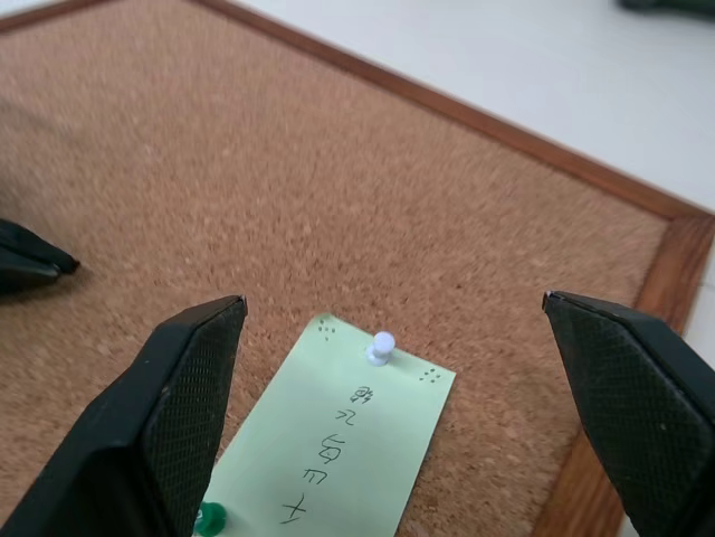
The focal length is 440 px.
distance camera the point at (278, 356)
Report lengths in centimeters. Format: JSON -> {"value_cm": 14.2}
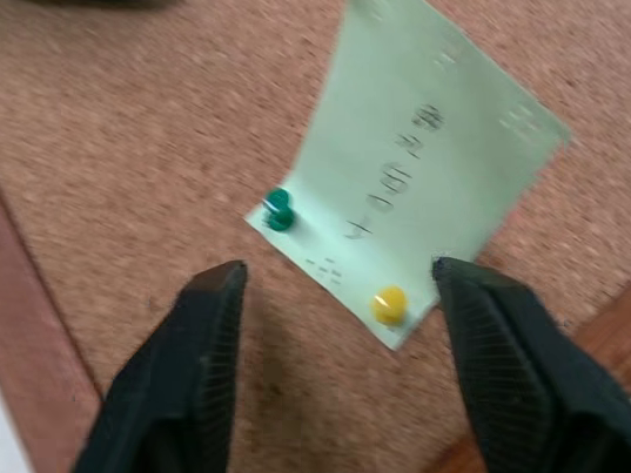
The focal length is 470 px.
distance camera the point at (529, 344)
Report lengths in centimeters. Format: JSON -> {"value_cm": 7.0}
